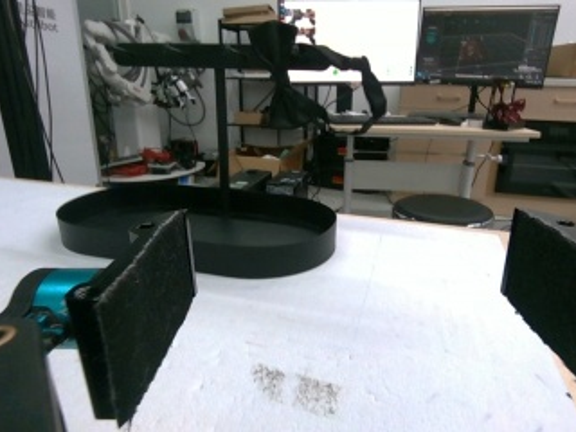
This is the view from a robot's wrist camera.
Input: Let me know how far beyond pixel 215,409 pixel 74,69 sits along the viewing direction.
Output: 1.97 meters
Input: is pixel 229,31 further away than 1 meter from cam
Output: Yes
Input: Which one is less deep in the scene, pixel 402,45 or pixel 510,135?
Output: Pixel 510,135
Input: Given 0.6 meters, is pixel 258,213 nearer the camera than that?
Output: Yes
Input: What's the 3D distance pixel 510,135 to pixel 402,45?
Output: 0.64 meters
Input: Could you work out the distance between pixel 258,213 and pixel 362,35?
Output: 1.48 meters
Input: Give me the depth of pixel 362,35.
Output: 1.68 meters
